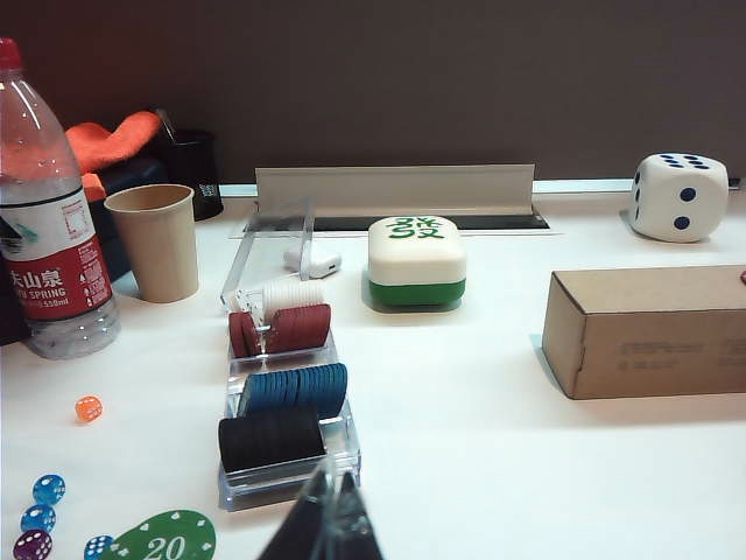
The bottle is on the left or the right of the end effector?
A: left
B: right
Answer: A
Is the box at pixel [627, 331] on the left or right of the gripper as seen in the photo?
A: right
B: left
Answer: A
